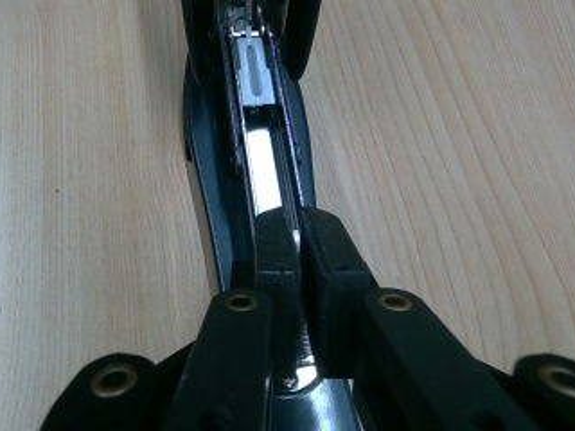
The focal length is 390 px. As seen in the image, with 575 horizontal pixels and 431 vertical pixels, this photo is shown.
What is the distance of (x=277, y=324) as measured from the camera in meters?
0.08

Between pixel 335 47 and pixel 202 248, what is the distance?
0.410ft

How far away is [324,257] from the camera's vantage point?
0.266 feet

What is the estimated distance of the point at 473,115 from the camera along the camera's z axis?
20.2 centimetres

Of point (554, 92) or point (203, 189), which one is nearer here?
point (203, 189)

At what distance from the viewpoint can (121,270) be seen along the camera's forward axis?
0.483 ft

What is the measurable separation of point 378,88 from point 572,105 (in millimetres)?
105

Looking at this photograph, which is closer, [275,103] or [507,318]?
[275,103]

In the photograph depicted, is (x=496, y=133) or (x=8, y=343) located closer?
(x=8, y=343)

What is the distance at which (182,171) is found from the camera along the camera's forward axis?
16.6 cm

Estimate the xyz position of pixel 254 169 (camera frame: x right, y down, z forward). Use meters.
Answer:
(-0.010, -0.013, 0.113)

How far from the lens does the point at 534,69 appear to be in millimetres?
219

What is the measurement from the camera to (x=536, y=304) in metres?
0.17

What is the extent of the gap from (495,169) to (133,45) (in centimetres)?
18.3

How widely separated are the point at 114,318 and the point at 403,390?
11.8cm

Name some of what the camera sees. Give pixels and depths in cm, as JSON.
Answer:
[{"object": "staple channel", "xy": [261, 135], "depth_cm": 12.9}]

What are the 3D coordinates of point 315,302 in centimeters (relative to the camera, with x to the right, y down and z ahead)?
(0.6, 1.8, 8.3)

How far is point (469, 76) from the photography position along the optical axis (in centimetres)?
21.0
